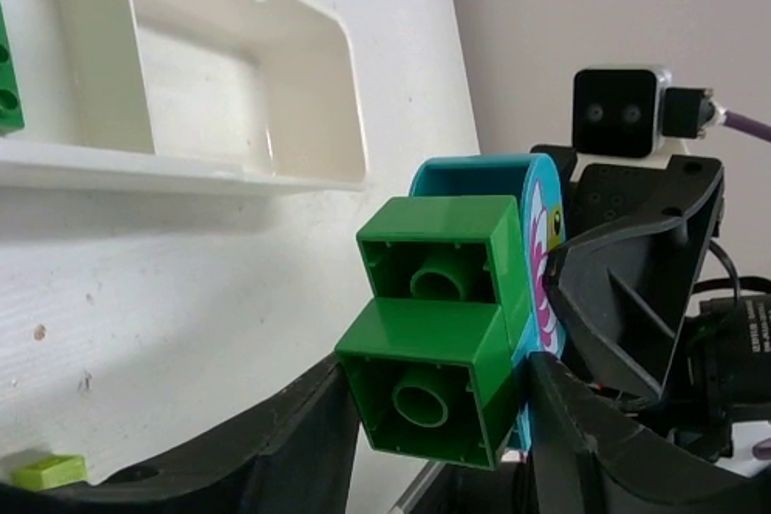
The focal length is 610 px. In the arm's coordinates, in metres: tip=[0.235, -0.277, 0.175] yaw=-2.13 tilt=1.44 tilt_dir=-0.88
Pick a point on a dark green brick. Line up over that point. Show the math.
Dark green brick: at (435, 342)
Where the gripper would land: (11, 408)
Gap right in the picture ≈ -0.024 m (measured in the arm's xy plane; from this camera angle, the point appears right of the landing spot)
Gap up in the picture ≈ -0.002 m
Picture right, in the arm's axes = (cos(yaw), sin(yaw)) = (cos(-2.13), sin(-2.13)) = (-0.531, -0.848)
Picture up, in the arm's axes = (-sin(yaw), cos(yaw)) = (0.848, -0.531)
Move = gap right * picture right + gap up * picture up = -0.024 * (-0.531, -0.848) + (-0.002) * (0.848, -0.531) = (0.011, 0.021) m
New position = tip + move = (0.235, -0.277) + (0.011, 0.021) = (0.246, -0.256) m
Length of the move = sqrt(0.011^2 + 0.021^2) = 0.024 m
Lined up to begin with (within 0.02 m)? 0.024 >= 0.02, so no
